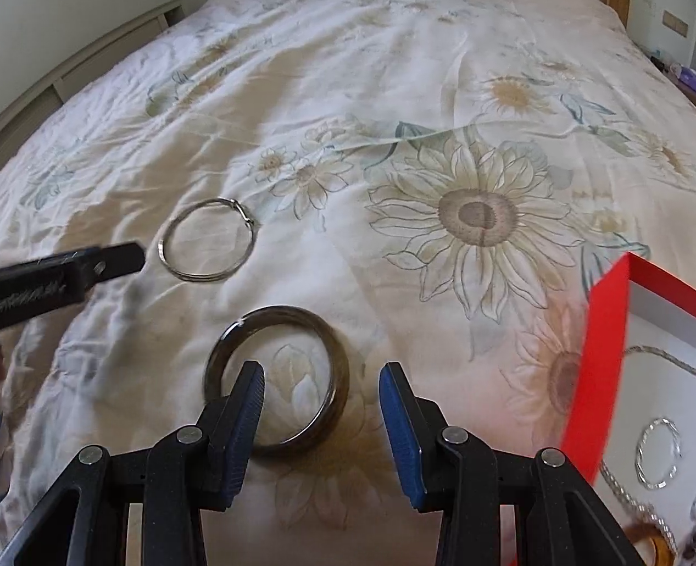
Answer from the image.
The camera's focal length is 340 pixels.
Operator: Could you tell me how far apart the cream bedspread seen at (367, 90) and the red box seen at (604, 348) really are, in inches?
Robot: The distance is about 11.8 inches.
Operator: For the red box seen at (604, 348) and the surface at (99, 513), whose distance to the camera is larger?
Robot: That would be the red box seen at (604, 348).
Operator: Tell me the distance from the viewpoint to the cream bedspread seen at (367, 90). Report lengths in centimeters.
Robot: Its depth is about 29.8 centimeters.
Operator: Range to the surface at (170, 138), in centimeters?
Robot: 25.0 centimeters.
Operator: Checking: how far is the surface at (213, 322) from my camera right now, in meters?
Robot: That's 0.184 meters.
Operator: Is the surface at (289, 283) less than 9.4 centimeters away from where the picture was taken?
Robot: no
